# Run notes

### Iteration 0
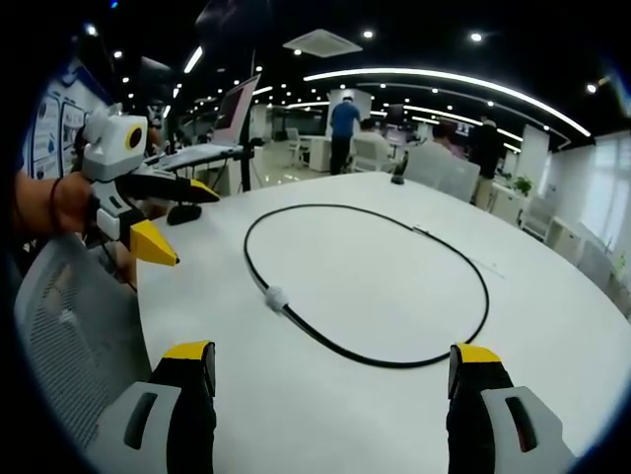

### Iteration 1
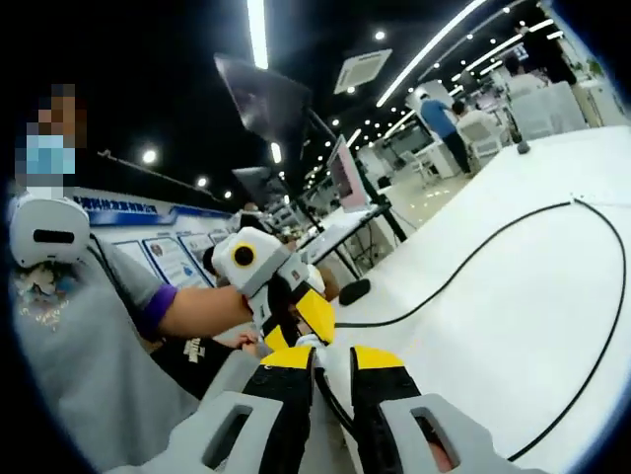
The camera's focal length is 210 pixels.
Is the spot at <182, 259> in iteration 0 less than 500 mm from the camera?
Yes.
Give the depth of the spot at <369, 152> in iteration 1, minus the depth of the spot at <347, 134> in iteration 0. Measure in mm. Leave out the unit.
1740
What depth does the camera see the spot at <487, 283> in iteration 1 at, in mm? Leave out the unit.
263
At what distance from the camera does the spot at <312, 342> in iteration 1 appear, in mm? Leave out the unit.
135
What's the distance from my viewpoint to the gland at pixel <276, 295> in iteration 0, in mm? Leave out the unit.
256
